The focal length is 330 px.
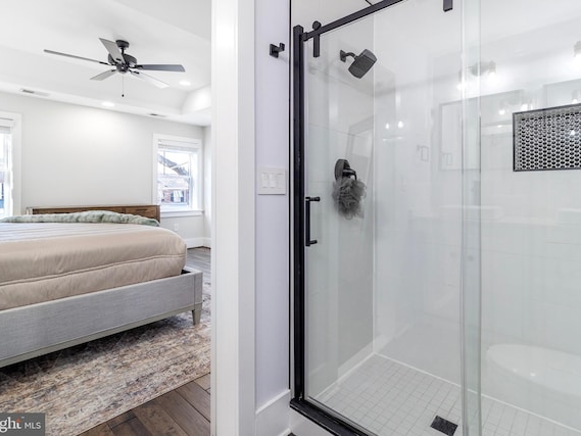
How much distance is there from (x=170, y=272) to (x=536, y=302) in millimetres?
2465

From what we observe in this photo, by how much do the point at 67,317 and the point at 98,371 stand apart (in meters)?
0.40

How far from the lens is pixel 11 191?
171 inches

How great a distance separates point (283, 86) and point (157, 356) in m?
1.95

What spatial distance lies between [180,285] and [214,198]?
4.96ft

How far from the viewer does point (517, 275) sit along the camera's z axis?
1.69 metres

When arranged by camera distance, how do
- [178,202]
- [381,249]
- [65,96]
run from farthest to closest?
[178,202] > [65,96] > [381,249]

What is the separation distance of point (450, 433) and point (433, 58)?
6.10ft

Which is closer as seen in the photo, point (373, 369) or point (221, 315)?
point (221, 315)

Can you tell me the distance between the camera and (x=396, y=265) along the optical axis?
6.66 ft

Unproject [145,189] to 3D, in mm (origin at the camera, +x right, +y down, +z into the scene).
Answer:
(-2443, -484, 5626)

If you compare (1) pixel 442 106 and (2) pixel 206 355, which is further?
(2) pixel 206 355

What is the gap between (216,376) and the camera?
1447mm

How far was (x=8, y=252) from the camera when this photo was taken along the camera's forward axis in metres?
1.98

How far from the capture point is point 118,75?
4.51 m

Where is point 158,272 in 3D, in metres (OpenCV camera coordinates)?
(-1.03, 0.42, 2.60)

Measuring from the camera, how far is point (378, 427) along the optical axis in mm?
1479

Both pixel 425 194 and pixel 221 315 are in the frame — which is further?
pixel 425 194

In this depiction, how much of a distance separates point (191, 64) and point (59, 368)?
3.53 meters

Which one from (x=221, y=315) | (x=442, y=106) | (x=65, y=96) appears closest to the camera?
(x=221, y=315)

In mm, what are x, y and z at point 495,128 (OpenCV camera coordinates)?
(1053, -460, 1641)

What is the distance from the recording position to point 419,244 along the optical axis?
1.90m

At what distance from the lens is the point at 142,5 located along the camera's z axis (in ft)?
8.74
